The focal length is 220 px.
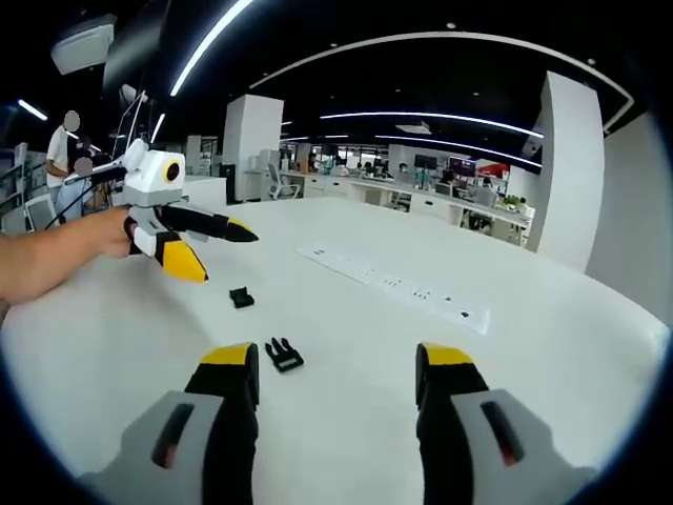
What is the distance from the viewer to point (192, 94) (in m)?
3.086

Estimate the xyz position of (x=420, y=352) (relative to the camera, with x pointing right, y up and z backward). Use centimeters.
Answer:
(4.3, -5.3, -9.9)

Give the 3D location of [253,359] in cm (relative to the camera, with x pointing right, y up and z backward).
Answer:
(-3.9, -5.2, -9.1)

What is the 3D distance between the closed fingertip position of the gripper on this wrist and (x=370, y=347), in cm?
5.2

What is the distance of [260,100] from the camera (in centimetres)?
378.4

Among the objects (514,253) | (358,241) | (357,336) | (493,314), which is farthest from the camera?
(514,253)

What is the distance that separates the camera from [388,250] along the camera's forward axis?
394 millimetres

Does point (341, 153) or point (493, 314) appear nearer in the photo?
point (493, 314)

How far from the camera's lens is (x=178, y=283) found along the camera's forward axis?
0.220 meters

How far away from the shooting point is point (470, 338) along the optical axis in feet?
0.582

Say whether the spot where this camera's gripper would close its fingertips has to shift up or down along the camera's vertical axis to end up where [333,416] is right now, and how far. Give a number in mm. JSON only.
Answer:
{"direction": "down", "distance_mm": 46}

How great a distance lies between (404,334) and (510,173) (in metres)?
6.059

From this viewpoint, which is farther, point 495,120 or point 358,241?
point 495,120

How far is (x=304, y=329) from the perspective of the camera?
0.185m

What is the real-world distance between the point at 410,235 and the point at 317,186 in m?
2.505

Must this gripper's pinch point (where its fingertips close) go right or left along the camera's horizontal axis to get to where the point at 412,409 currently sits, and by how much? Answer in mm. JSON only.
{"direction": "right", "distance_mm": 39}

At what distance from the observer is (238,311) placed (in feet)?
0.636

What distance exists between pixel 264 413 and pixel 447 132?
5.746 meters

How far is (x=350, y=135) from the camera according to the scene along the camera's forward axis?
4.660 meters

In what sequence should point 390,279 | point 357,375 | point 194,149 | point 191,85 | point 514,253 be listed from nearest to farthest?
point 357,375, point 390,279, point 514,253, point 191,85, point 194,149

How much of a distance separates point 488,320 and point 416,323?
0.316 ft

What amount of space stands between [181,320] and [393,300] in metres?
0.225

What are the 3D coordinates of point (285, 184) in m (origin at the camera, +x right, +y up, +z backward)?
(-0.766, 1.001, -3.212)

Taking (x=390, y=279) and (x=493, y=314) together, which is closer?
(x=493, y=314)

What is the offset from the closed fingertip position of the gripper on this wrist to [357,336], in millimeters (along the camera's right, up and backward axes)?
(7, -19, -54)

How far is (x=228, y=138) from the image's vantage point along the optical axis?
13.423 ft

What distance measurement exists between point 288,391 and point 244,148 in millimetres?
4809
